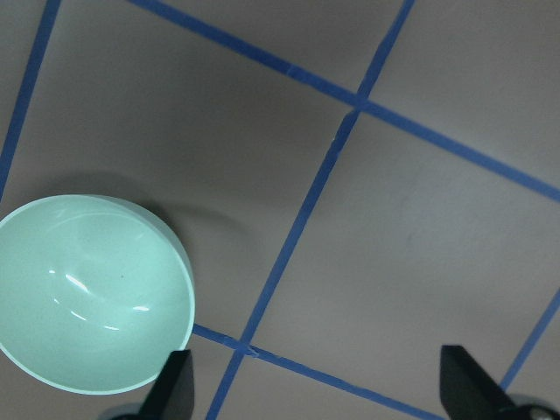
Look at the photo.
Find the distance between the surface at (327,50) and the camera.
306 millimeters
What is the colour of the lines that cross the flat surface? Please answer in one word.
Blue
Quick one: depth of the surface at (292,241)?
340 millimeters
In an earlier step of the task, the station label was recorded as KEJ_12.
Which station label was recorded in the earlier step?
The station label recorded in the earlier step was KEJ_12.
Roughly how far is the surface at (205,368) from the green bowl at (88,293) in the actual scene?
121 millimeters
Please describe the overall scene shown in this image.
The image shows a pale green, round bowl resting on a flat grey surface crossed by blue lines in a grid pattern. Two dark gripper fingers are partly visible along the bottom edge, and a shadow falls beside the bowl.
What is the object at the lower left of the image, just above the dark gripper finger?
It is a round bowl.
